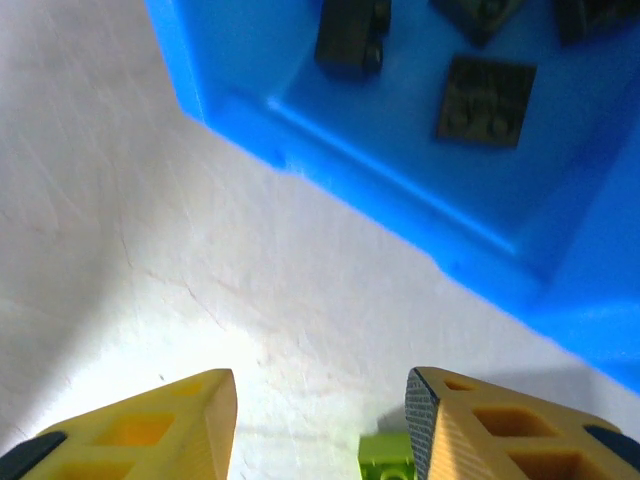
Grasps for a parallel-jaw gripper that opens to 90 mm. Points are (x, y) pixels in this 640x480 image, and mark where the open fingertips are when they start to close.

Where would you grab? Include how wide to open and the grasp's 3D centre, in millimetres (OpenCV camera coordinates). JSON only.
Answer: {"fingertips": [[413, 96], [543, 118]], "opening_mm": 54, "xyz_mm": [69, -58, 167]}

